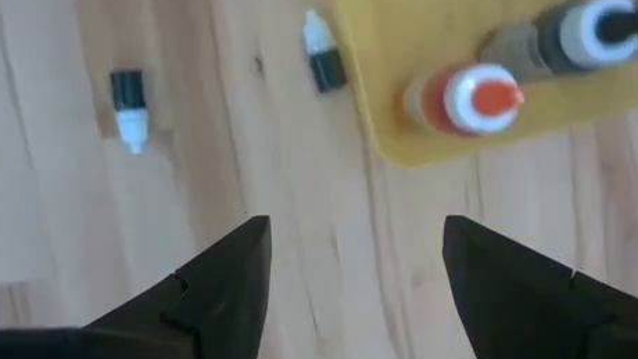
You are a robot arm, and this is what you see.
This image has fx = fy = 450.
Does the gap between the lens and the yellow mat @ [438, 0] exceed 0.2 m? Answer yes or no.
yes
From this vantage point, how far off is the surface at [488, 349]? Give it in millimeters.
87 mm
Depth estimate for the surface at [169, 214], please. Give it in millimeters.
279 mm
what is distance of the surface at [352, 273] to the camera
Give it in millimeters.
291 mm
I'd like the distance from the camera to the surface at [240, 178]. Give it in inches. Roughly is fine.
11 in
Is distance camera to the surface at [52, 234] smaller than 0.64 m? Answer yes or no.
yes
